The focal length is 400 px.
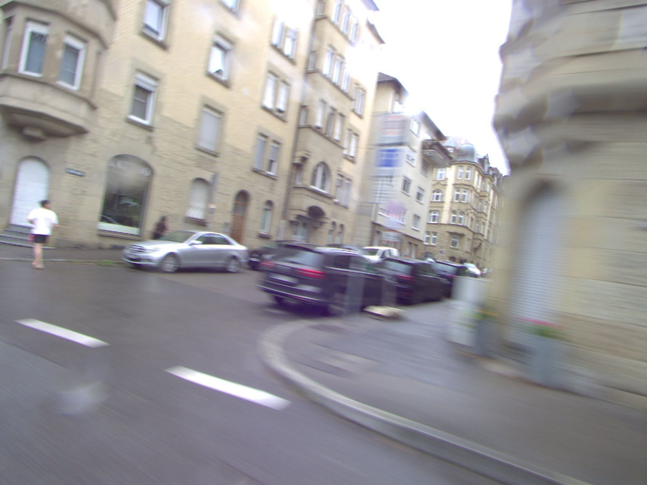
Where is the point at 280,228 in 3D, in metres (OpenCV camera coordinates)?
(-2.66, -0.84, 24.27)

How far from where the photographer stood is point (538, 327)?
5955mm

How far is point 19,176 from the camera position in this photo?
46.2 ft

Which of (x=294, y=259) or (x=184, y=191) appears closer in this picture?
(x=294, y=259)

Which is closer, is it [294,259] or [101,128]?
[294,259]

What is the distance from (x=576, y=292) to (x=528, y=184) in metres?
1.93

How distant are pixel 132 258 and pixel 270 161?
572 inches

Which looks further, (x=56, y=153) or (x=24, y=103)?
(x=56, y=153)

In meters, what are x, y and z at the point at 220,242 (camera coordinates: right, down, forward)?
(-4.03, 0.01, 15.58)

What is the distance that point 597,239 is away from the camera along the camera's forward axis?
5.09 m

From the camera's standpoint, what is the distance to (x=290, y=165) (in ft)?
80.3

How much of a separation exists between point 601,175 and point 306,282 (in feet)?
17.2

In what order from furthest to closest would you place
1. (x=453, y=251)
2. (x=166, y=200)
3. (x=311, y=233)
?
(x=453, y=251) → (x=311, y=233) → (x=166, y=200)

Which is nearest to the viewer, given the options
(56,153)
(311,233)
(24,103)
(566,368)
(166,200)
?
(566,368)

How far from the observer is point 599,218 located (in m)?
5.10

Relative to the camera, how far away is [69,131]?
13.9m

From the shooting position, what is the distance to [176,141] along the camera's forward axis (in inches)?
699

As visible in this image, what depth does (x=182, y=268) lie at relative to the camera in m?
12.9

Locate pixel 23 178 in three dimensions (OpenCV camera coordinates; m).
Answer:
(-10.66, -2.17, 14.12)

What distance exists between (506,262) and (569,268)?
126 cm

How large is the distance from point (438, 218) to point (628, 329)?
6272cm

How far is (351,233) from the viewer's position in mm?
31565

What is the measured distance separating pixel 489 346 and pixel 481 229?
203 ft
